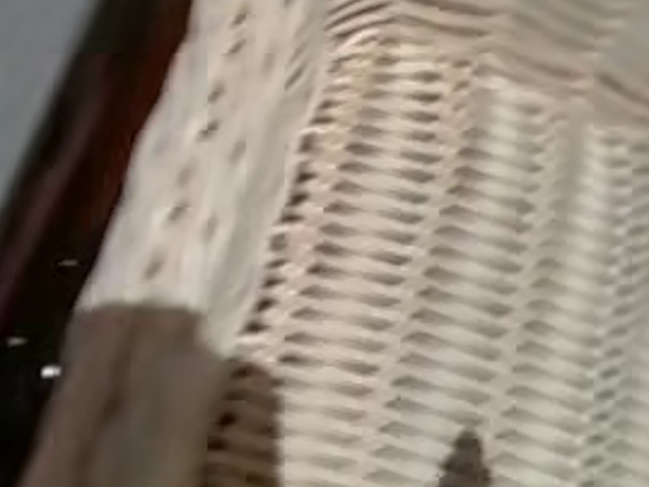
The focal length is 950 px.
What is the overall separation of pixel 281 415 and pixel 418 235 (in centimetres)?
4.8

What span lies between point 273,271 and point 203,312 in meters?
0.064

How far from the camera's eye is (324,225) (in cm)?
19.4

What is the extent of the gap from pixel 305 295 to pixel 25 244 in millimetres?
55

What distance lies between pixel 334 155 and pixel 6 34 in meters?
0.418

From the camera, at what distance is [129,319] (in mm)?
120

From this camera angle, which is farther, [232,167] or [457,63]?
[457,63]

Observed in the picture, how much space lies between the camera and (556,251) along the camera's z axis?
21.0 centimetres

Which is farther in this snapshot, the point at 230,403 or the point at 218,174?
the point at 230,403

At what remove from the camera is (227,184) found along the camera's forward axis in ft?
0.424

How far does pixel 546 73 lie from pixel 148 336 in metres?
0.129

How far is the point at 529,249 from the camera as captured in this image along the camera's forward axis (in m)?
0.208

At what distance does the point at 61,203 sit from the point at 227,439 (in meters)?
0.054

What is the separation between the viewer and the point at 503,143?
0.212 m

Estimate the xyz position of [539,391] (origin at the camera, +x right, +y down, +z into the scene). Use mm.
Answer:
(45, 31, 200)

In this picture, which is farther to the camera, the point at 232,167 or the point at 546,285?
the point at 546,285

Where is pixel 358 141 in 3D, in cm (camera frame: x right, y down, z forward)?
(0.7, -2.1, 20.0)

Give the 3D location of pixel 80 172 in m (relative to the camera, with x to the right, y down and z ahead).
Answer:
(-0.046, -0.013, 0.180)

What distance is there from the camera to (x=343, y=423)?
0.604 ft

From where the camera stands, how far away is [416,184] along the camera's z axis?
202 mm

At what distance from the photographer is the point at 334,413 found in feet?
0.604
